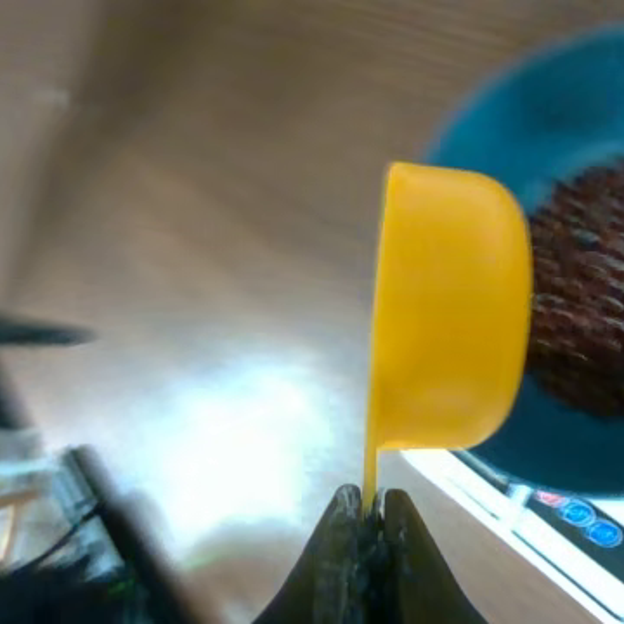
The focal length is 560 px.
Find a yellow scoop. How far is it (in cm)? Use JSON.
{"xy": [451, 297], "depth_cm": 9.7}
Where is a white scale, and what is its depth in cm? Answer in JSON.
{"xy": [617, 546], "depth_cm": 25.6}
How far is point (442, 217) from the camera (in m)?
0.101
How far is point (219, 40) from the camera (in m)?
0.557
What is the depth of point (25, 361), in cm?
74.3
